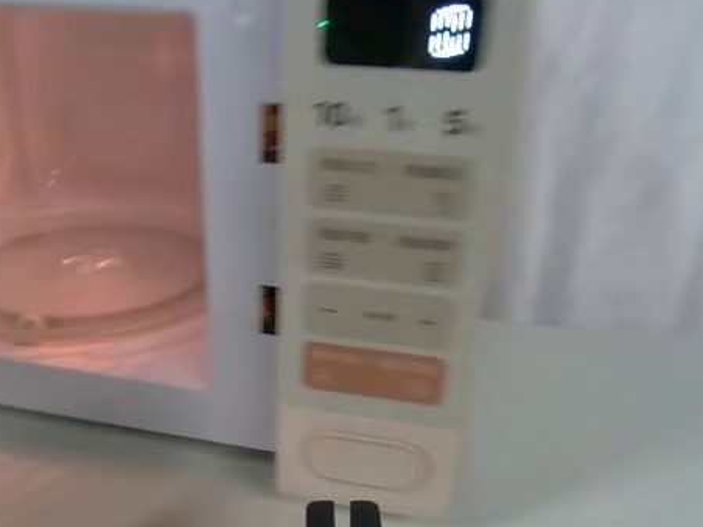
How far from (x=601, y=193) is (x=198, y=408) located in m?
0.421

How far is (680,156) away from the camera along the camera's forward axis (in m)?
0.544

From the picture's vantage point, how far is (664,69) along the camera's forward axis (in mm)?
523

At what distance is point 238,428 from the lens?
294mm

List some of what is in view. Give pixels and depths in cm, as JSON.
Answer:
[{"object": "button", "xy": [360, 464], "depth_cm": 28.1}]

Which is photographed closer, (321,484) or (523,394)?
(321,484)

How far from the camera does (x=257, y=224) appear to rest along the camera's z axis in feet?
0.816

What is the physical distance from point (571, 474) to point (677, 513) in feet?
0.174

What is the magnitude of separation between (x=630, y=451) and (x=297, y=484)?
0.204 metres

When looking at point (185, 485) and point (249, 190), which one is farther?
point (185, 485)

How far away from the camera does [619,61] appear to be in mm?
525

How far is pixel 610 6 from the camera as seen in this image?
51.2 cm

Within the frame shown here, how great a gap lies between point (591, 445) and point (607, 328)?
25.9 cm

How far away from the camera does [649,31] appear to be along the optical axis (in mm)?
515

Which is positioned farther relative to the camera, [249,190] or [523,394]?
[523,394]

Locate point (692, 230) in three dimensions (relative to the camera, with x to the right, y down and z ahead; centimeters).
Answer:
(30.2, -2.8, 56.4)

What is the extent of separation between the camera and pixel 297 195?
23.6 centimetres

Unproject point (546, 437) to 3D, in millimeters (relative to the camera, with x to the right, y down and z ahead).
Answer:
(118, 106, 372)
